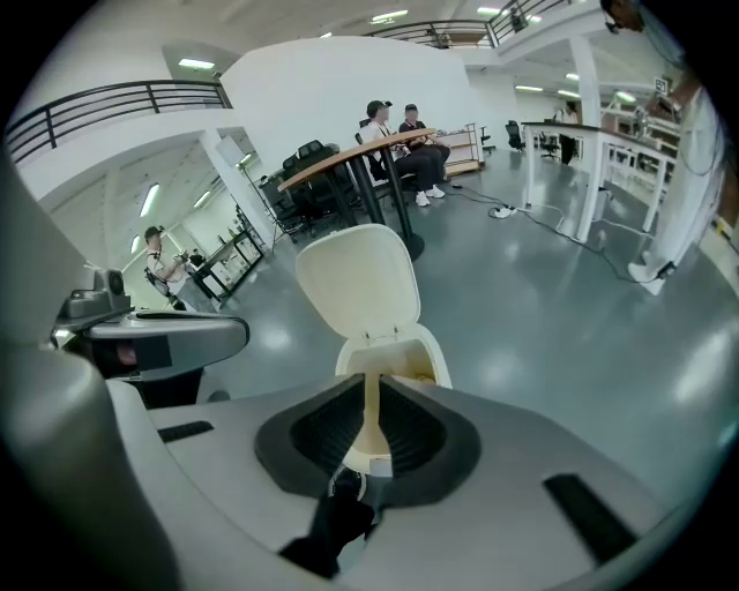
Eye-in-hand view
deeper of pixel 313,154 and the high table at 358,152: pixel 313,154
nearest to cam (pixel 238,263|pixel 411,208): pixel 411,208
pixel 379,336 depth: 37 cm
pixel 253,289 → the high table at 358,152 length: 197 cm
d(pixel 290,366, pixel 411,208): 190 cm
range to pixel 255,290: 183 cm
